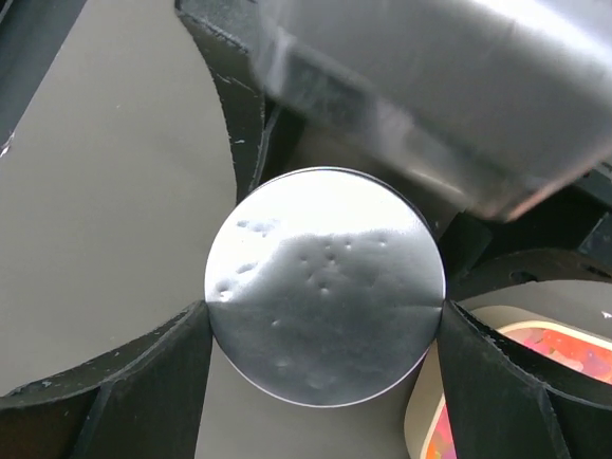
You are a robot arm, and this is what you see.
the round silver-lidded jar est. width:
7.9 centimeters
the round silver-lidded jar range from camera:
13.6 centimeters
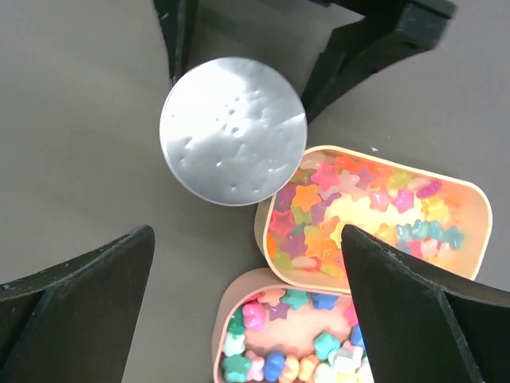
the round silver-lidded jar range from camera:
17.1 centimeters
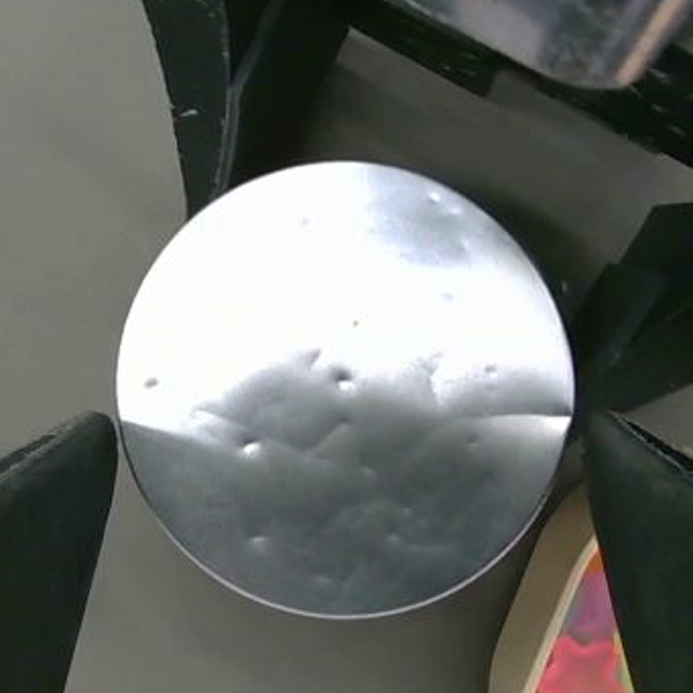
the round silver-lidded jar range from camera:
13.8 centimeters
